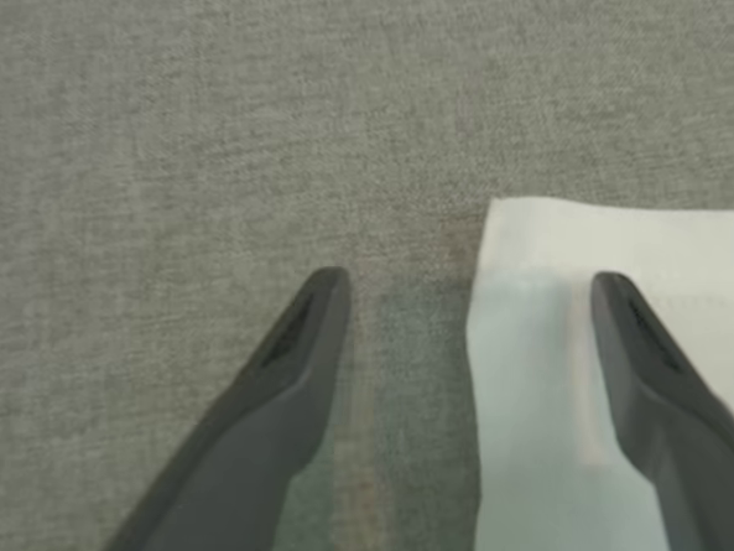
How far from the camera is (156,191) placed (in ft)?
0.39

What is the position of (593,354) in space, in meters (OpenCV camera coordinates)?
(0.041, 0.014, 0.104)

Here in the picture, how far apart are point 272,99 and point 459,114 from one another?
0.04m

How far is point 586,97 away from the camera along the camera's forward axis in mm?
116

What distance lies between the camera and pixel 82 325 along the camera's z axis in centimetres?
11.3

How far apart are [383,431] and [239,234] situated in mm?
44

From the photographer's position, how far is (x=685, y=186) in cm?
10.9

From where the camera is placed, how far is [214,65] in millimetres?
124

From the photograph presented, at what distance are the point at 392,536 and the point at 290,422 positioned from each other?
34 millimetres

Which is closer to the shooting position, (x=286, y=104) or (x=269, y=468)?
(x=269, y=468)

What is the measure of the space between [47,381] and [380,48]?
0.09 metres

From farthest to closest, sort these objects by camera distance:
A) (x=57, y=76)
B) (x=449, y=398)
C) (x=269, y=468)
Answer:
1. (x=57, y=76)
2. (x=449, y=398)
3. (x=269, y=468)

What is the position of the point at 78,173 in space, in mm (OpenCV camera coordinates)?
(-54, -19, 120)

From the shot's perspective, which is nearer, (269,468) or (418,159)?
(269,468)

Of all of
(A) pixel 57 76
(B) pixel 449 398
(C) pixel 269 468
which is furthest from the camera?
(A) pixel 57 76

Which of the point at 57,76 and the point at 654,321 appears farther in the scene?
the point at 57,76

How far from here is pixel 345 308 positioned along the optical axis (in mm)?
100

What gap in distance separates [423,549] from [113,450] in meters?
0.05

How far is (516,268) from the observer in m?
0.11

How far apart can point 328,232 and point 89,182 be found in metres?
0.05

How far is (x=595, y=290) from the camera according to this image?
0.323 ft

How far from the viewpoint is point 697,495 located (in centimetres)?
6.5

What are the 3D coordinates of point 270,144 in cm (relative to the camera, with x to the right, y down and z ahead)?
(-1.8, -2.5, 11.9)
